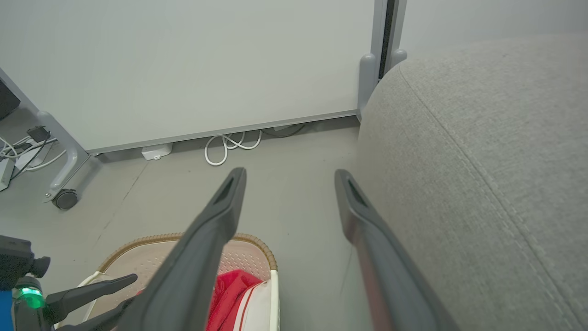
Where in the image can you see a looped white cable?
(224, 147)

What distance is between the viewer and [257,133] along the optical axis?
0.797 meters

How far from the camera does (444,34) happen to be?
54.0 centimetres

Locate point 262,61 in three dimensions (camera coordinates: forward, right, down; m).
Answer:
(0.570, -0.075, -0.261)

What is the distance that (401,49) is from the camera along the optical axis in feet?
1.856

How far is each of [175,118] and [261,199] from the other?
0.366 meters

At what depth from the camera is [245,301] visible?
362mm

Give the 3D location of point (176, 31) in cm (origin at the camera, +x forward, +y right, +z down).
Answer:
(51.0, -26.9, -30.8)

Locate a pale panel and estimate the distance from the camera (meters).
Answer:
(183,69), 0.572 meters

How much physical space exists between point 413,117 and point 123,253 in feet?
1.525

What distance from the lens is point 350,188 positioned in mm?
91

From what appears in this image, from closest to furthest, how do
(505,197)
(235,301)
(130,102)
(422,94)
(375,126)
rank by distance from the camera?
(505,197) < (422,94) < (375,126) < (235,301) < (130,102)

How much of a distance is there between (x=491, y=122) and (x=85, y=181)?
1043 millimetres

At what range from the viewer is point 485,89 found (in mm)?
201

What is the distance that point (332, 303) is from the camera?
15.83 inches

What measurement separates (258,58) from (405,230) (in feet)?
1.694

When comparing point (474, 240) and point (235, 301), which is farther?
point (235, 301)

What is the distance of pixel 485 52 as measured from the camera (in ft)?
0.818

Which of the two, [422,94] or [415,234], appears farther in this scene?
[422,94]
